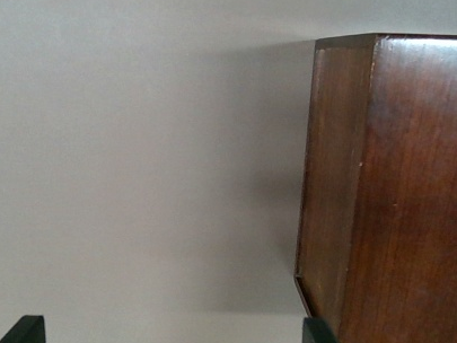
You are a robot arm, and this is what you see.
- How much does the wrist need to advance for the fingertips to be even with the box at (446, 204)?
- 0.242 m
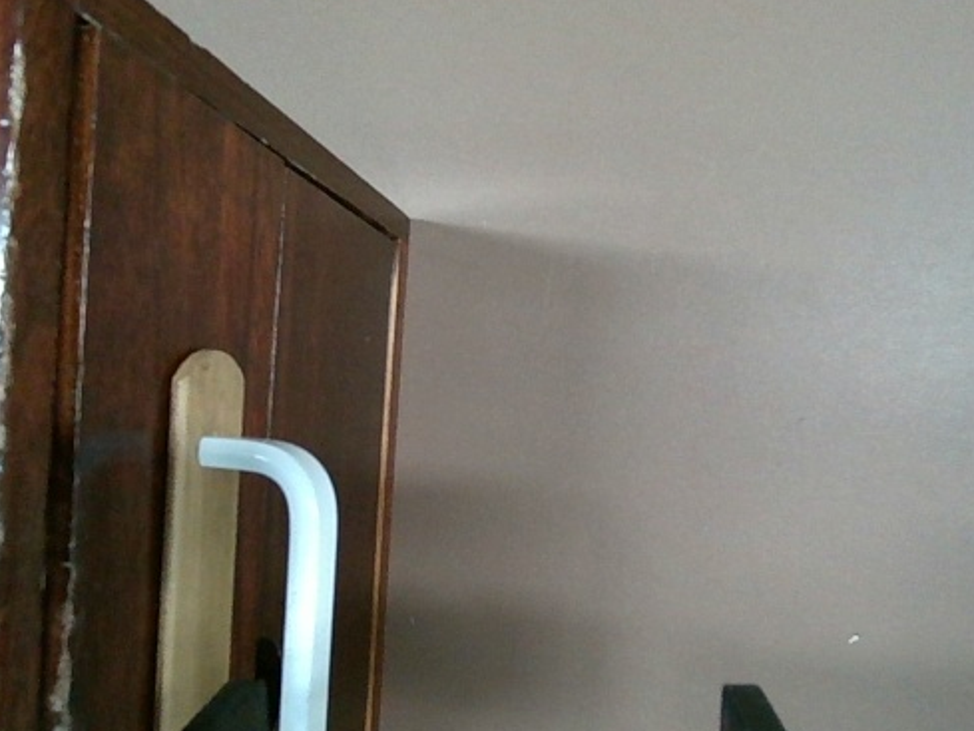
- How much does the wrist need to advance for the fingertips to be even with the handle at (307, 626)?
- 0.018 m
